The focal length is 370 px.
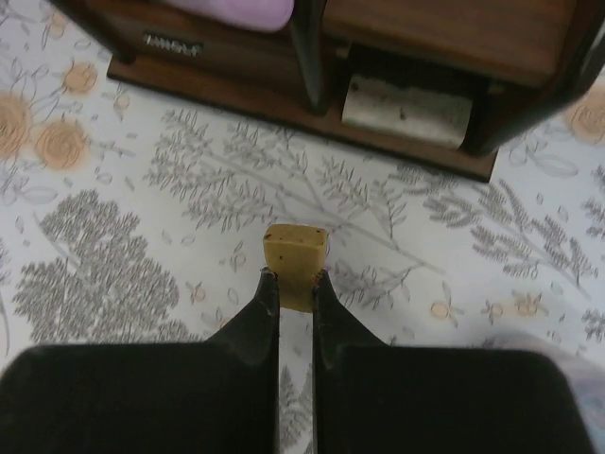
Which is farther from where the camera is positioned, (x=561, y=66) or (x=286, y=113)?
(x=286, y=113)

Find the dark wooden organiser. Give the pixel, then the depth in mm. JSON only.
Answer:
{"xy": [312, 39], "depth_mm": 116}

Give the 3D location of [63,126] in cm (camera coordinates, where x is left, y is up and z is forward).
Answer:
(13.6, 6.0, 20.9)

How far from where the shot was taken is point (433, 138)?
0.539 feet

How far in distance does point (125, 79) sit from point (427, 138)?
154 millimetres

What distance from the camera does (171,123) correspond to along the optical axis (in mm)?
203

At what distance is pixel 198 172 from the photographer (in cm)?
20.0

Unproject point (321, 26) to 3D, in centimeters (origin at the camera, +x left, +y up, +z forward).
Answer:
(-0.6, 6.1, 11.0)

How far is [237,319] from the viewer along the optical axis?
3.80 inches

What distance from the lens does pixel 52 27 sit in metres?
0.212

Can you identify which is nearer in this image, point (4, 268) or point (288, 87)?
point (288, 87)

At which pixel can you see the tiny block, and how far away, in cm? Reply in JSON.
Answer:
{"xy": [295, 250], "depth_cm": 13.2}

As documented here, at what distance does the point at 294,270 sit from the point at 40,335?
0.542 feet

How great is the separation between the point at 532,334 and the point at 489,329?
2.1cm

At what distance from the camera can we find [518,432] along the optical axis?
0.098ft

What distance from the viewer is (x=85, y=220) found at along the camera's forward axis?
205 mm

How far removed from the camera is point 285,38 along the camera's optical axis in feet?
0.429

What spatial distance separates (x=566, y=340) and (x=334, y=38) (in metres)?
0.176

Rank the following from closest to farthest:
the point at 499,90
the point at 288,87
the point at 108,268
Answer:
1. the point at 499,90
2. the point at 288,87
3. the point at 108,268
